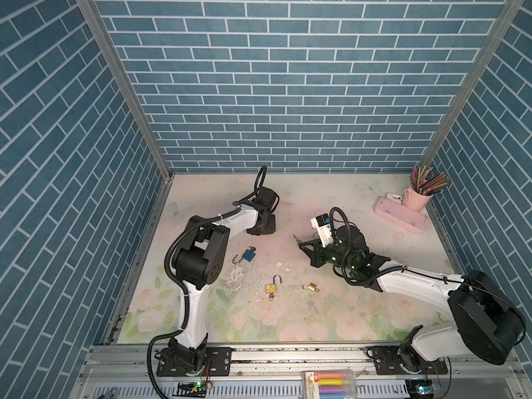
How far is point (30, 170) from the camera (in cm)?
59.1
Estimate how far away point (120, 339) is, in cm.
79.9
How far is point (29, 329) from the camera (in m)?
0.581
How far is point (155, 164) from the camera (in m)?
1.178
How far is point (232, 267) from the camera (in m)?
0.940
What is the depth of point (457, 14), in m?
0.783
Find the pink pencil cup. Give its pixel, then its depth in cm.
(418, 202), 105.9 cm
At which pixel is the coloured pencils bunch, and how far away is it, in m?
(422, 179), 1.052 m
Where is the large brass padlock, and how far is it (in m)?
(270, 288), 0.890 m
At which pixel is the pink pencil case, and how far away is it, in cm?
(395, 211), 108.0 cm
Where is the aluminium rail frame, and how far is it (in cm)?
(257, 377), 73.4 cm
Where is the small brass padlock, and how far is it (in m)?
(312, 287), 0.892 m
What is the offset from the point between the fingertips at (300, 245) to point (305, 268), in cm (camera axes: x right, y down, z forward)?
2.5, 9.9, 9.6
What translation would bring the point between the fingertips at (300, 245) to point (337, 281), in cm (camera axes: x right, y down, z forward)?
13.1, 13.7, 6.4
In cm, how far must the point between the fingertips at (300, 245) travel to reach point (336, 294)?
21.3
